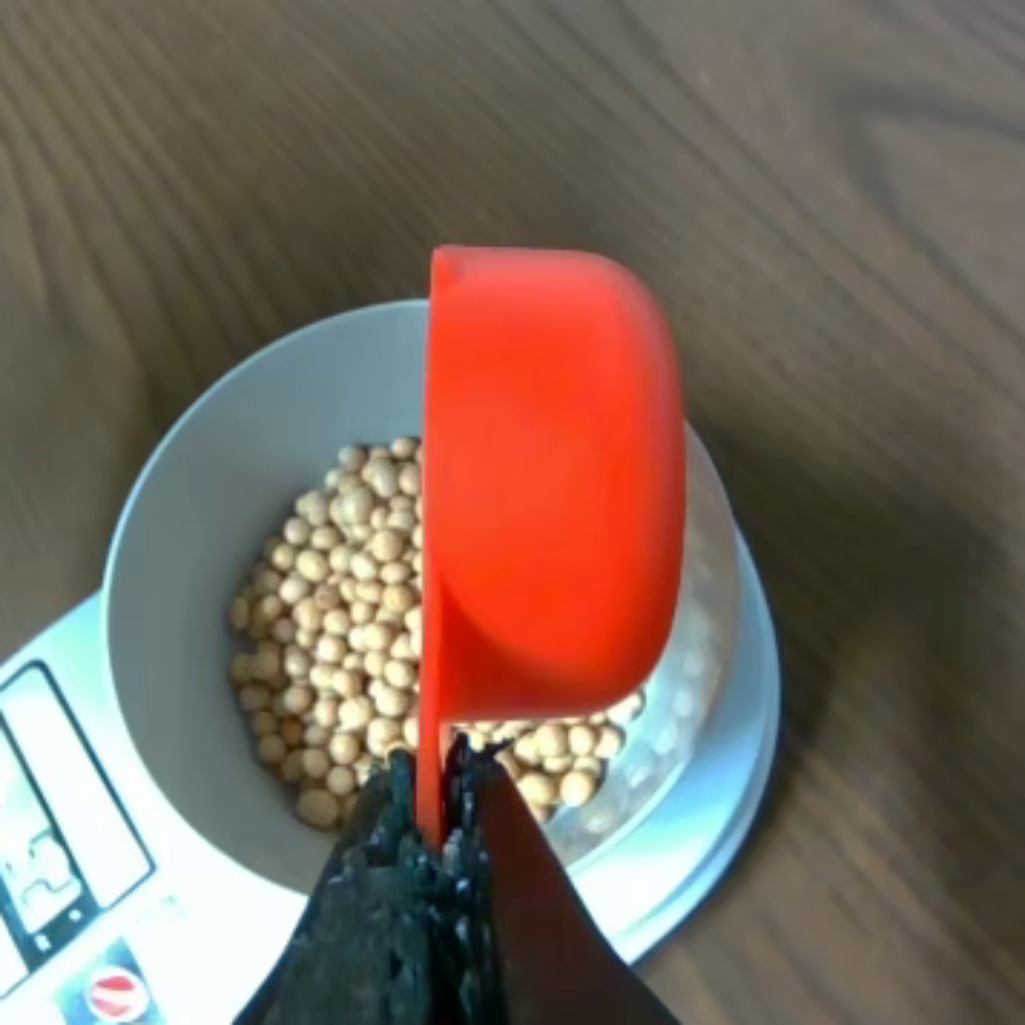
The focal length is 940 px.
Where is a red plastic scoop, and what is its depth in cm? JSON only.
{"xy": [555, 463], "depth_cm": 9.7}
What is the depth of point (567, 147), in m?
0.313
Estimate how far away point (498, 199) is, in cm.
30.9
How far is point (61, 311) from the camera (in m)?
0.325
